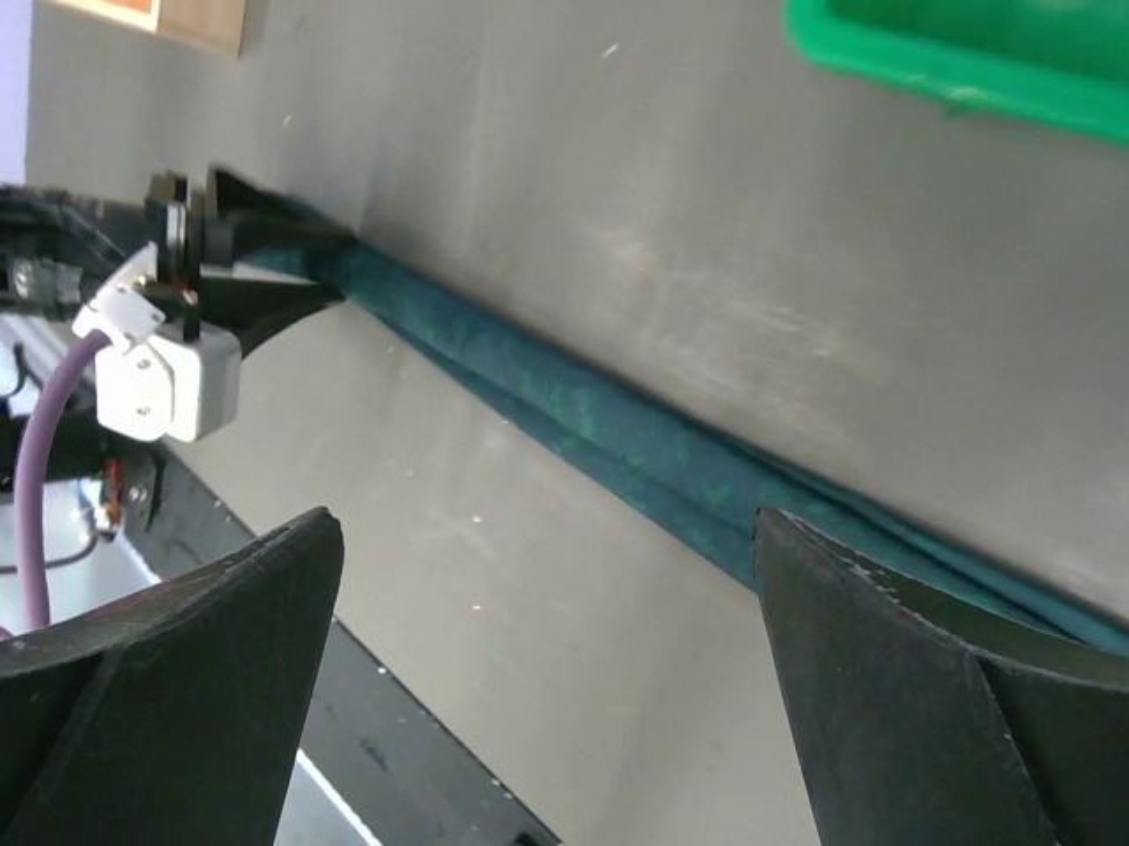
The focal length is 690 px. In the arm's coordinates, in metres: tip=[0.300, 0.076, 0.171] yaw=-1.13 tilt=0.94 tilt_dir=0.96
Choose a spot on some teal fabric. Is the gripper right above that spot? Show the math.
Teal fabric: at (683, 474)
Where the gripper would land: (770, 448)
Error right in the image ~ -0.034 m
Error up in the image ~ -0.013 m
Image right, in the arm's axes = (cos(yaw), sin(yaw)) = (cos(-1.13), sin(-1.13)) = (0.427, -0.904)
Image up, in the arm's axes = (-sin(yaw), cos(yaw)) = (0.904, 0.427)
Move = error right * image right + error up * image up = -0.034 * (0.427, -0.904) + (-0.013) * (0.904, 0.427) = (-0.026, 0.025) m
Target = tip + move = (0.300, 0.076) + (-0.026, 0.025) = (0.274, 0.101) m
Length of the move = sqrt((-0.026)**2 + 0.025**2) = 0.036 m
Lined up (within 0.02 m)? 0.036 >= 0.02, so no
